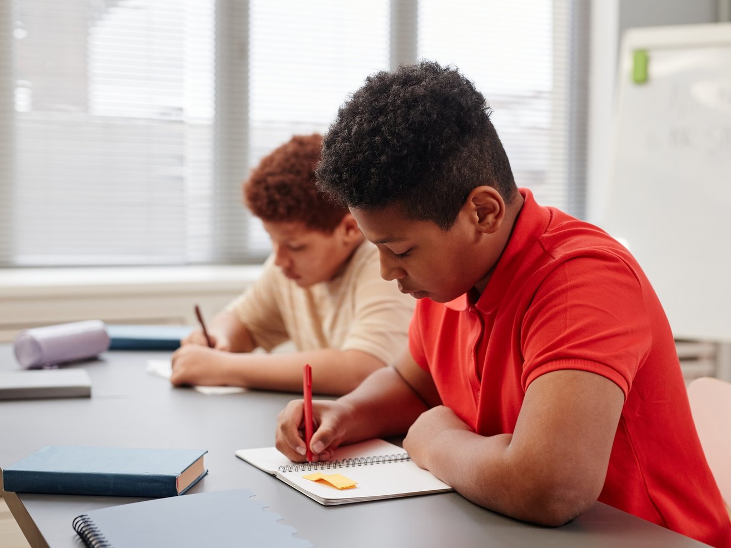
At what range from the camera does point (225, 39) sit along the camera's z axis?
3.06m

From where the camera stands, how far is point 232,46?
3.07m

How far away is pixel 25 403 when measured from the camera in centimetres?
148

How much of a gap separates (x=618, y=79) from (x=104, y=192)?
1.97 metres

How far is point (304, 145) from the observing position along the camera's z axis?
1.78 meters

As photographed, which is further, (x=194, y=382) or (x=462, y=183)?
(x=194, y=382)

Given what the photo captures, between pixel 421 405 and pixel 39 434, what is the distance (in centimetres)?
56

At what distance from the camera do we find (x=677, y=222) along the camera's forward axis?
2.89m

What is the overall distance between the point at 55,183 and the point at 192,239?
0.49 metres

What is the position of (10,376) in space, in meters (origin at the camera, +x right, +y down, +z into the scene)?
(-0.65, 0.19, 1.60)

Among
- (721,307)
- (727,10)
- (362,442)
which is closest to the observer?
(362,442)

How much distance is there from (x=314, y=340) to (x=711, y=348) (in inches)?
77.4

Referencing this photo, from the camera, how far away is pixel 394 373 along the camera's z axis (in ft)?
4.39

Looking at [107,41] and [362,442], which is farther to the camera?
[107,41]

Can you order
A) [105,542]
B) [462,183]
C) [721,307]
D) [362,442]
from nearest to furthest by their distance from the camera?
[105,542]
[462,183]
[362,442]
[721,307]

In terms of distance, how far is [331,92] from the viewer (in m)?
3.21

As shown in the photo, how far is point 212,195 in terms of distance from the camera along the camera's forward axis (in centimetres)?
310

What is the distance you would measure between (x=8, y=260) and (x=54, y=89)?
0.58 m

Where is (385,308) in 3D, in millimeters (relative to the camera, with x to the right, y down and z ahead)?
(38, 66, 1637)

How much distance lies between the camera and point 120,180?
9.75ft

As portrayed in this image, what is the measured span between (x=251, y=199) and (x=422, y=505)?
0.94 metres

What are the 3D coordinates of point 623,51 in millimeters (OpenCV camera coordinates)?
(919, -793, 3052)

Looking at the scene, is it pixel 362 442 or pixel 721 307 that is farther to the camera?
pixel 721 307
